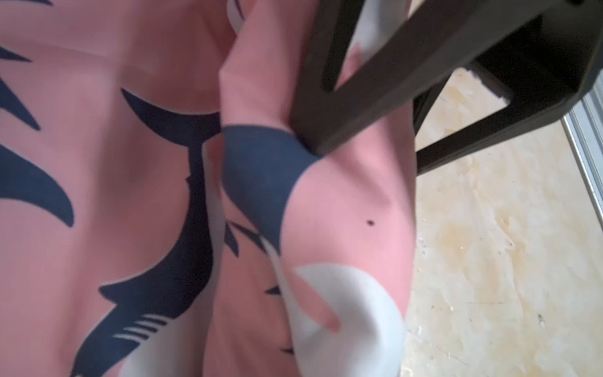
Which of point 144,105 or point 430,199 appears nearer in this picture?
point 144,105

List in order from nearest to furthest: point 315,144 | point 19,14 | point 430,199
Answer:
1. point 315,144
2. point 19,14
3. point 430,199

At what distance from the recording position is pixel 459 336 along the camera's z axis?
14.9 centimetres

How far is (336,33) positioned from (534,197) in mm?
216

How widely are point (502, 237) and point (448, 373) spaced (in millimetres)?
94

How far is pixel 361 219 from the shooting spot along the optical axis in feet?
0.22

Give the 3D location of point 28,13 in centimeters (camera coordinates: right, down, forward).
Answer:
(-9.8, -5.9, 13.0)

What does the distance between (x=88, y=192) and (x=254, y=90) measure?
0.235 feet

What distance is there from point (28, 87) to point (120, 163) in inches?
1.42

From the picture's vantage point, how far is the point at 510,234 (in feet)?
0.61

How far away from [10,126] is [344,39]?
0.11 m

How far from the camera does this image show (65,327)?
99mm

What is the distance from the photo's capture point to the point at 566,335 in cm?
16.9

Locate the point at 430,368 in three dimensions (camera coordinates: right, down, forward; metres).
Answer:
(0.065, 0.085, 0.138)

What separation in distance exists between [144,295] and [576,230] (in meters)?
0.29

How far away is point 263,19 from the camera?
8.7 cm

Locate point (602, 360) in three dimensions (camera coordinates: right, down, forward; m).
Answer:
(0.207, 0.111, 0.171)

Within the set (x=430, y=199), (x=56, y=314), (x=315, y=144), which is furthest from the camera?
(x=430, y=199)

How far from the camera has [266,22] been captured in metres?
0.09

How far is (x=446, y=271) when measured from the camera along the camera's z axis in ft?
0.53

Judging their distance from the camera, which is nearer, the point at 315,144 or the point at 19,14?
the point at 315,144

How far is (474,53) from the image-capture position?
0.197 ft
